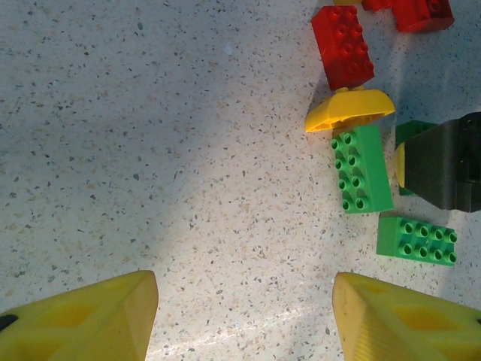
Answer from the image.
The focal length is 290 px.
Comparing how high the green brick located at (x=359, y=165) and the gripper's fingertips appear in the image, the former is higher.
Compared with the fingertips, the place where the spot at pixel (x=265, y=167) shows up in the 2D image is higher.
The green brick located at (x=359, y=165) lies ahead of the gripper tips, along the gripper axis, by 12.9 centimetres.
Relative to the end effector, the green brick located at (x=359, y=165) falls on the right.
